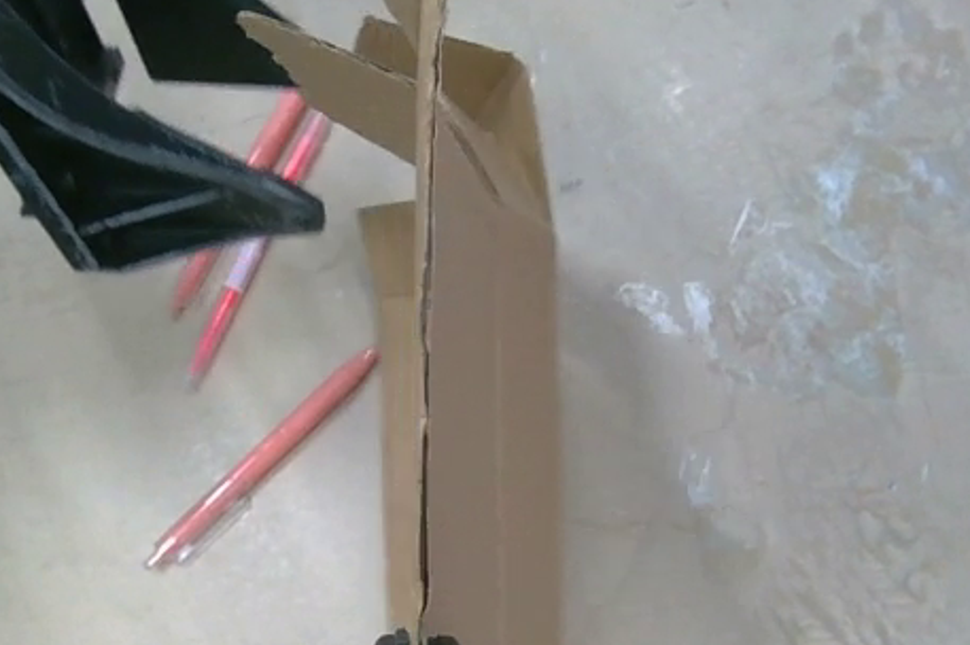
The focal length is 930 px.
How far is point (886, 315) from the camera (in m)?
0.361
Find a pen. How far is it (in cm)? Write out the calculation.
Position in the image: (332, 393)
Edge pixels: (151, 568), (375, 348)
Span in the image = √((375 - 151)² + (568 - 348)²) = 314 px
True span ≈ 14.7 cm
Depth = focal length × true span / span in the image = 930 × 14.7 / 314 = 43.5 cm
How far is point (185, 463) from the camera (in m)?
0.437
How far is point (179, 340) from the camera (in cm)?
44.8
